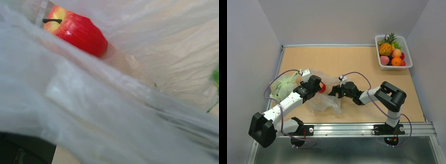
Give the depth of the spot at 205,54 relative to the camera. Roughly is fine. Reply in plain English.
Along the camera's viewing axis, the spot at 205,54 is 13 centimeters out.
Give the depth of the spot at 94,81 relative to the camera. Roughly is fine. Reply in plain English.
Along the camera's viewing axis, the spot at 94,81 is 18 centimeters out.
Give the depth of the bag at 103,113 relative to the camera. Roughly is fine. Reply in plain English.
Along the camera's viewing axis, the bag at 103,113 is 17 centimeters out.
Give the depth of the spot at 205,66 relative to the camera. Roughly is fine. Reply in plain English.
Along the camera's viewing axis, the spot at 205,66 is 13 centimeters out.
